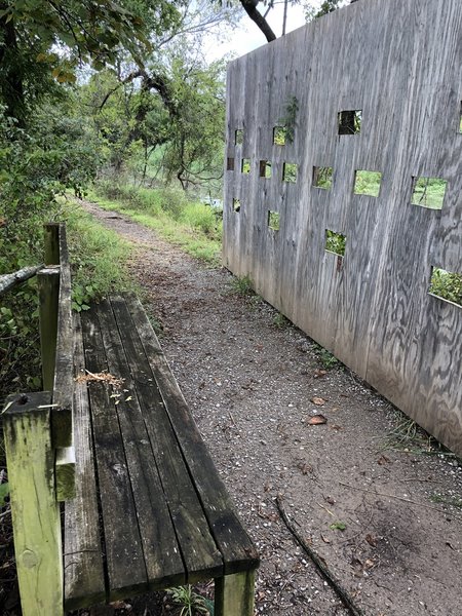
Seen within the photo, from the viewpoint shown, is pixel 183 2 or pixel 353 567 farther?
pixel 183 2

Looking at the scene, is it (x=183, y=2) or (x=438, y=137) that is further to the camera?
(x=183, y=2)

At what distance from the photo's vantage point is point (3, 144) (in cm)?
433

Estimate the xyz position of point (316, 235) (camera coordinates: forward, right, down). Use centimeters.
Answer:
(479, 89, -76)

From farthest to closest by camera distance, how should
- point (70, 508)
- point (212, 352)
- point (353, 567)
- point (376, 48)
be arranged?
point (212, 352)
point (376, 48)
point (353, 567)
point (70, 508)

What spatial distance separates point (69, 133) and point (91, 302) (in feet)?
15.5

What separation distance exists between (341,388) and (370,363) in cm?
34

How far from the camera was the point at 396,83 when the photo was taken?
3.45 meters

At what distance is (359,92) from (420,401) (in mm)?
2594

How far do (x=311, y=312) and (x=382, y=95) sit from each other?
2229mm

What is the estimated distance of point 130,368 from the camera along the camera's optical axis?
3088mm

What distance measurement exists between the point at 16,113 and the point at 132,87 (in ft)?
35.2

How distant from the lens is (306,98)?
480 centimetres

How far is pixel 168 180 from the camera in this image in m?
16.6

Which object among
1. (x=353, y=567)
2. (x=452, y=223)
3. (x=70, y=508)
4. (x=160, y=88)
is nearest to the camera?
(x=70, y=508)

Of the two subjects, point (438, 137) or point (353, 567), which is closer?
point (353, 567)

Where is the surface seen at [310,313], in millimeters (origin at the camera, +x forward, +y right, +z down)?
(5023, 871, 62)

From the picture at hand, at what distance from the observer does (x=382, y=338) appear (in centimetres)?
379

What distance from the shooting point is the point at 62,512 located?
193cm

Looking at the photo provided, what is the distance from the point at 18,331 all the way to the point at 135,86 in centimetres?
1477

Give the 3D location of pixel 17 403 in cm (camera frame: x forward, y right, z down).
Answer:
(110, -51, 23)

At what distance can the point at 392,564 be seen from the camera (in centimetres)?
230

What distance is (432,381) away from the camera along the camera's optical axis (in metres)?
3.25
